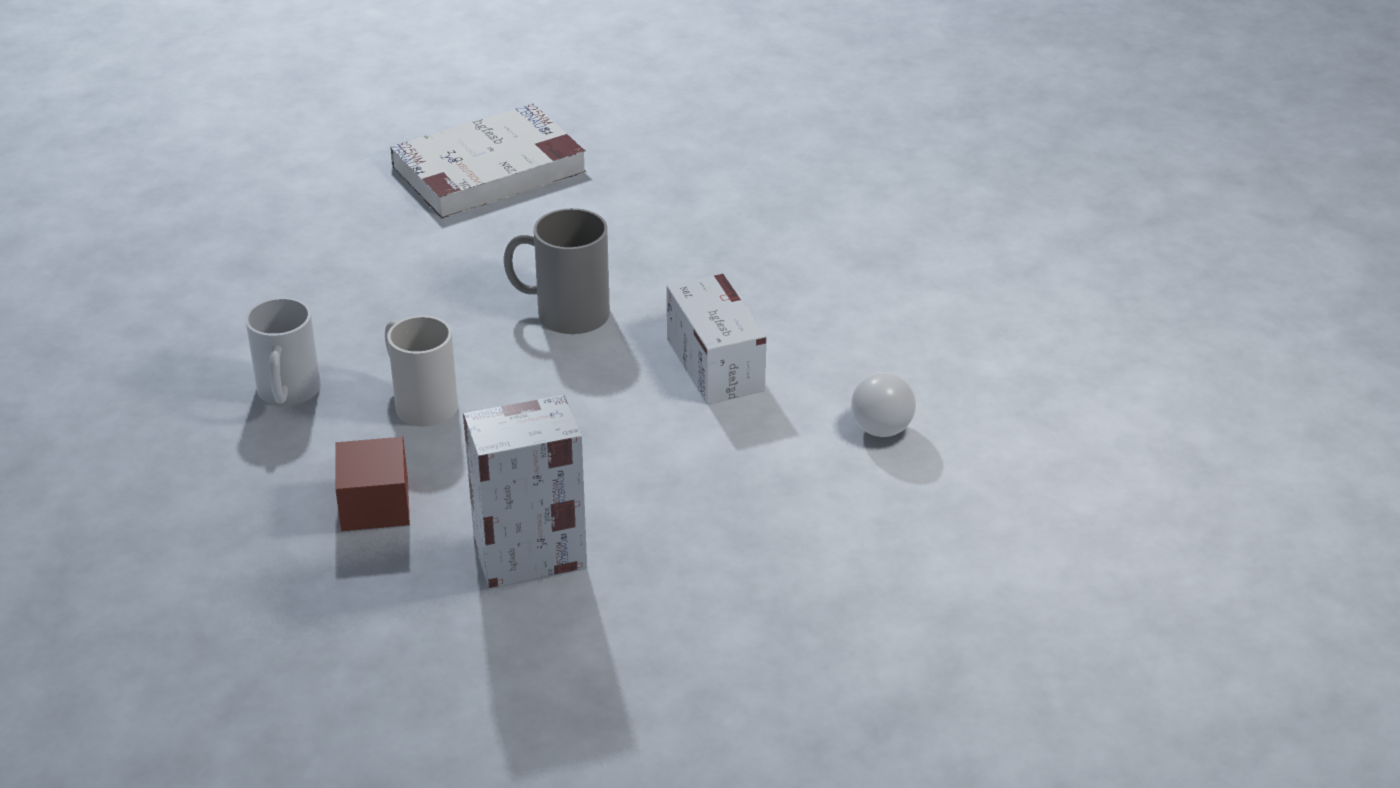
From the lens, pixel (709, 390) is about 212 cm away.
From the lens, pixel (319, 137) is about 255 cm away.
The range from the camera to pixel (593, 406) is 213 cm.
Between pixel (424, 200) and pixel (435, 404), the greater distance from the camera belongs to pixel (424, 200).
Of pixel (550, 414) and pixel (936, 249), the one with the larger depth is pixel (936, 249).
